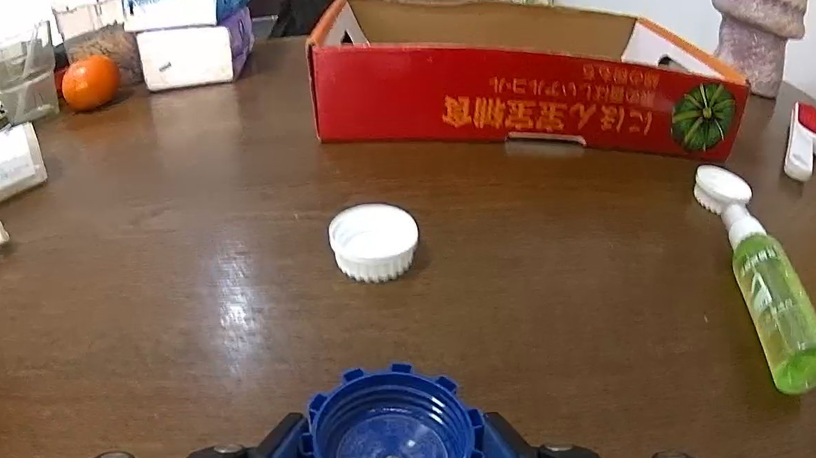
Where along the depth axis is the white cap located at 372,239, counting from the camera? Round it.
Answer: approx. 9 inches
Which of the two, the container located at 20,63 or the cardboard box located at 396,69, is further from the camera?
Answer: the container
What's the camera's distance to the blue cap located at 391,443? Round it.
Answer: approx. 6 inches
Does the white cap located at 372,239 measure less than 3 inches from side to side? True or false?
Answer: true
